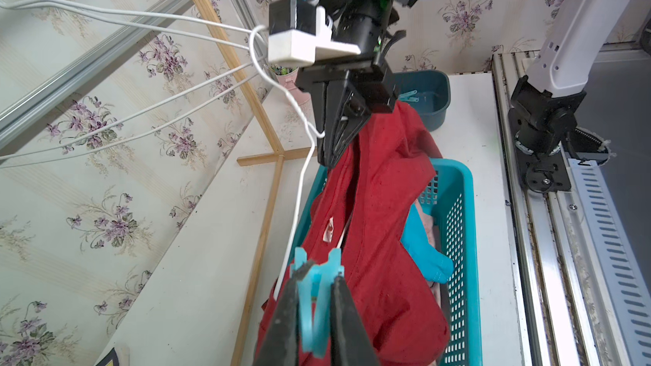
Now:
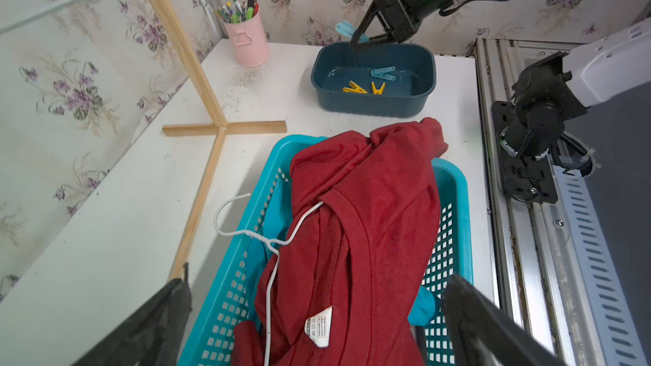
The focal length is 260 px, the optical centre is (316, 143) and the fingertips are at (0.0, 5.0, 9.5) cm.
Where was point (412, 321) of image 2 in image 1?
[426, 274]
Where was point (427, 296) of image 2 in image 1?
[443, 258]
